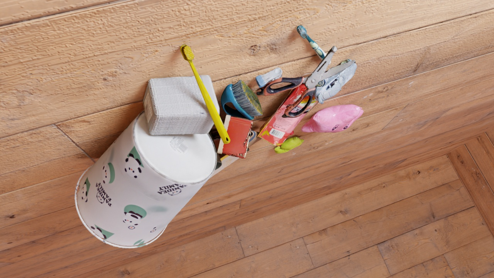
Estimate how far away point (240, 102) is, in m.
0.74
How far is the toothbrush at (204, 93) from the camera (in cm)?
60.3
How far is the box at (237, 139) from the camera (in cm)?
81.1
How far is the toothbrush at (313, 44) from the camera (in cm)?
69.8
